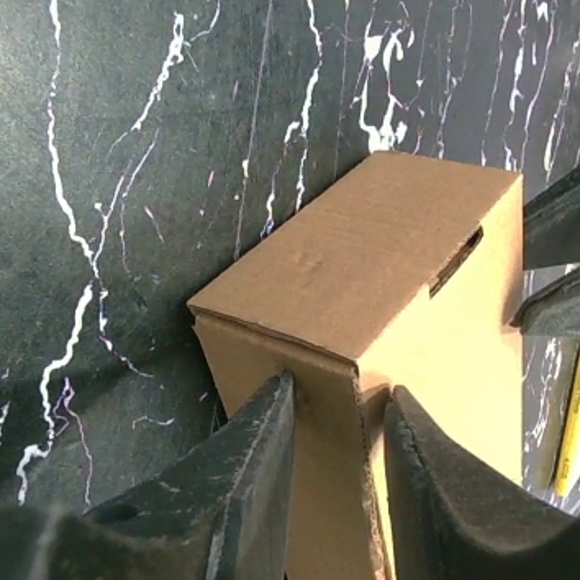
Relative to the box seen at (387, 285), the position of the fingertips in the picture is lower.
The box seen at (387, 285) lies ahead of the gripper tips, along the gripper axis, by 0.02 meters.
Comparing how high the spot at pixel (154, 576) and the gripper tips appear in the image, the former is lower.
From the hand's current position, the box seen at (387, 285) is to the right.
